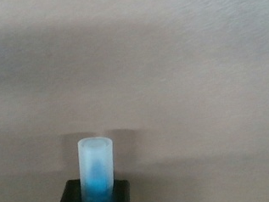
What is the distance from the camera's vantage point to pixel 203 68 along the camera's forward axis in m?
0.156

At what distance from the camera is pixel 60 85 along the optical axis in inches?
6.15

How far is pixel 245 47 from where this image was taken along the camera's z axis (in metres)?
0.154

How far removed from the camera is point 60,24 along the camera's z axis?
0.149 metres

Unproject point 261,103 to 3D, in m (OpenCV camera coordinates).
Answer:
(0.061, 0.001, 0.161)

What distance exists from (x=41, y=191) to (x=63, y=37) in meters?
0.080

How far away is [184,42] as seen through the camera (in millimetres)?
152

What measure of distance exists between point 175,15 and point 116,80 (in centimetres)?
4.1

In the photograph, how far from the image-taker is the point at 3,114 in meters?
0.159

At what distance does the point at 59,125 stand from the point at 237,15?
0.099 m

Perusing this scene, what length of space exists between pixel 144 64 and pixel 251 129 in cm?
6.1

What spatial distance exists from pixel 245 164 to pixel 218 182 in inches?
0.64

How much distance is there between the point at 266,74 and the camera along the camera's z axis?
0.157m

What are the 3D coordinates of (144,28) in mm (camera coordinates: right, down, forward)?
(5, -34, 150)

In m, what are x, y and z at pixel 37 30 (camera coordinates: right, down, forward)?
(-0.045, -0.033, 0.149)

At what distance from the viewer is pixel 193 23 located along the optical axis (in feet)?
0.492

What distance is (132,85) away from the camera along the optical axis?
15.7 centimetres

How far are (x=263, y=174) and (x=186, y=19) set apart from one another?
87 millimetres
